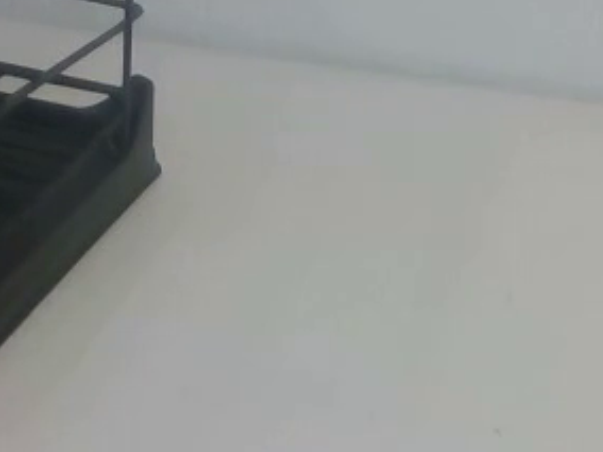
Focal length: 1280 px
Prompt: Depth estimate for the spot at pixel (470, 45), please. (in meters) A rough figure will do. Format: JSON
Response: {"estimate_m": 0.76}

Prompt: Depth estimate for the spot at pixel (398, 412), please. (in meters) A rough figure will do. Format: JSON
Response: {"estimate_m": 0.44}

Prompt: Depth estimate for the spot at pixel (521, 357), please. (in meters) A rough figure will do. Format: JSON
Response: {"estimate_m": 0.48}

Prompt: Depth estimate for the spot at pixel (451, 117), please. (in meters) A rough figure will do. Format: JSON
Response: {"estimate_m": 0.72}

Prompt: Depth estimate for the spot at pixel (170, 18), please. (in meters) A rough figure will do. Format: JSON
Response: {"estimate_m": 0.78}

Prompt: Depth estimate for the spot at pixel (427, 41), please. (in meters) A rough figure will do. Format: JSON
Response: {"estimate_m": 0.77}

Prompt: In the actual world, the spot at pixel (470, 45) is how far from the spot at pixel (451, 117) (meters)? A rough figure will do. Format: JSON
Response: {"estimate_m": 0.06}

